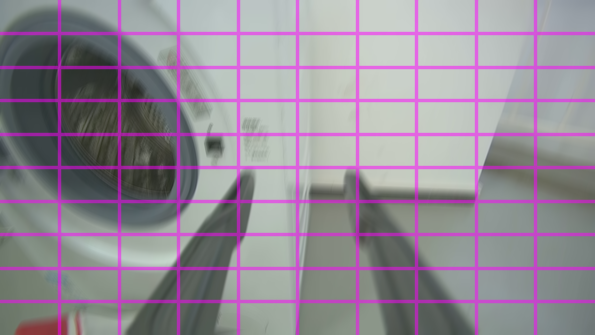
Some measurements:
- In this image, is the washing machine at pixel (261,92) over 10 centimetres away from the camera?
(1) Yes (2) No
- 1
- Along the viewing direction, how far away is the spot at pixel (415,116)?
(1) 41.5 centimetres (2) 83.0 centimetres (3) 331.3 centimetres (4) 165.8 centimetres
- 2
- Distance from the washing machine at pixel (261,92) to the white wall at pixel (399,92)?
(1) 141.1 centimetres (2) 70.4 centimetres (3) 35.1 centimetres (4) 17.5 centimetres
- 2
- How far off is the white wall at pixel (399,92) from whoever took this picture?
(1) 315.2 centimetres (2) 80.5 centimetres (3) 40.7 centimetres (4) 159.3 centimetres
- 2
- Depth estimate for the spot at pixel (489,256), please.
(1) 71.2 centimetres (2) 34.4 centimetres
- 1
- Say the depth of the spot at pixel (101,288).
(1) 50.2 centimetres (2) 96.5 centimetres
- 1
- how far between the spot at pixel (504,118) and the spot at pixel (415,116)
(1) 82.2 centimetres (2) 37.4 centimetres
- 1
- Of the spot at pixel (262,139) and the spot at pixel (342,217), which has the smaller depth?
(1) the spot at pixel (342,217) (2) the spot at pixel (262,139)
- 2
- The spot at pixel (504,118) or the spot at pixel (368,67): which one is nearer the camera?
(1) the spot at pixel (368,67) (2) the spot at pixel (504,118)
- 1
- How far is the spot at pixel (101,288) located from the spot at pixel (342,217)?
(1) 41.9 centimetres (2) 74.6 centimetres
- 2
